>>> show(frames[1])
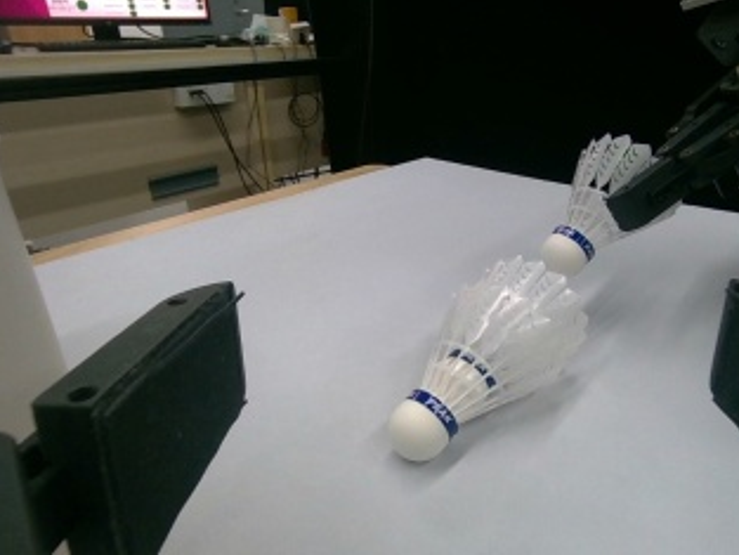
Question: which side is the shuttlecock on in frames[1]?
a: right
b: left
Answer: a

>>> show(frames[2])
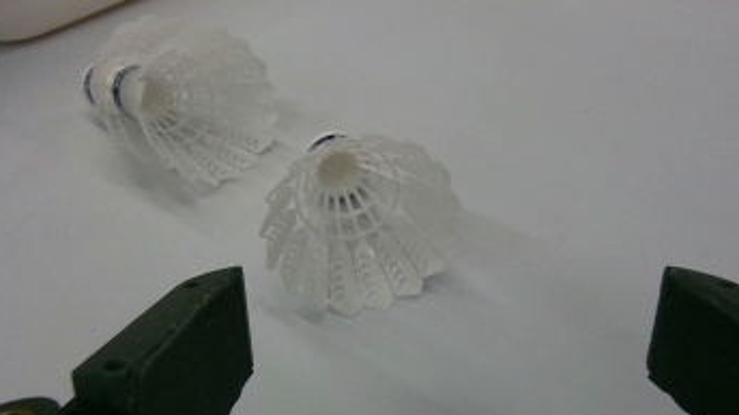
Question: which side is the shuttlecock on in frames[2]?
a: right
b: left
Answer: b

